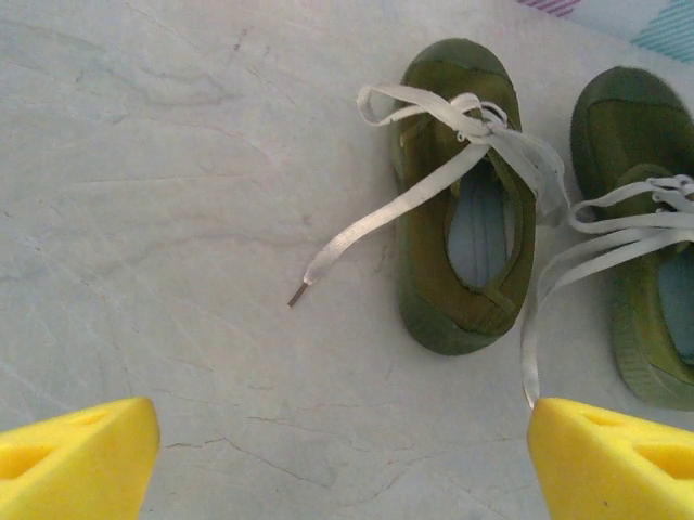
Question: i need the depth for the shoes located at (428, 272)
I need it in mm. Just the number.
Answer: 246

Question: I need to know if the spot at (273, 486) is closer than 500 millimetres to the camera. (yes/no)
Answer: yes

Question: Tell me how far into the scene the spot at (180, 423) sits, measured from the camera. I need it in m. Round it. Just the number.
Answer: 0.22

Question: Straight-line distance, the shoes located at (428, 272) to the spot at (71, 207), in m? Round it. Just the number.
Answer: 0.21

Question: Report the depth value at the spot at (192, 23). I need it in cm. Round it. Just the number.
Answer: 33

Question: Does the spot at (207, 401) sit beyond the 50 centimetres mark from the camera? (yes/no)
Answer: no

